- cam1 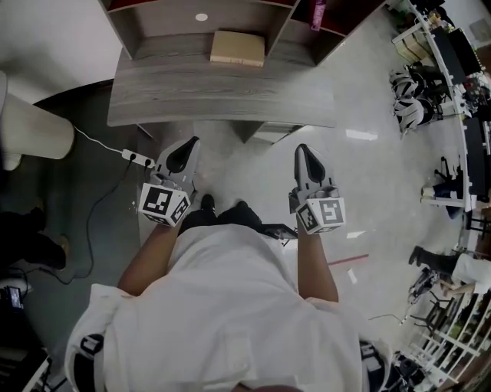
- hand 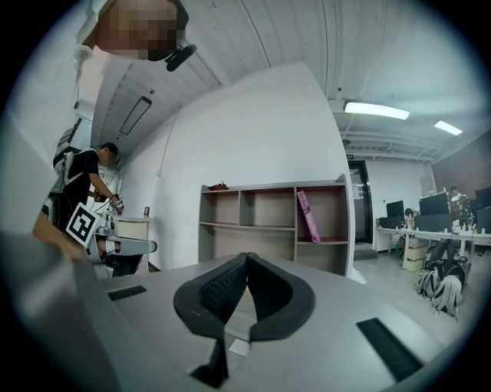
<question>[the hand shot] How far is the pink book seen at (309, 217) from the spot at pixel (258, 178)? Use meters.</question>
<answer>around 0.433m</answer>
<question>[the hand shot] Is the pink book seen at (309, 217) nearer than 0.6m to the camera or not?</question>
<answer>yes</answer>
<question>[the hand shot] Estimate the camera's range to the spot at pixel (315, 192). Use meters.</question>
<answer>around 0.624m</answer>
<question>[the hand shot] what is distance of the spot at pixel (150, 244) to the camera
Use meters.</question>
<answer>around 0.195m</answer>
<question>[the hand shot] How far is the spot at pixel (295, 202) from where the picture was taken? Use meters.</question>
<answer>around 0.541m</answer>
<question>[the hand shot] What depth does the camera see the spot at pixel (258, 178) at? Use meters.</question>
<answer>around 0.788m</answer>
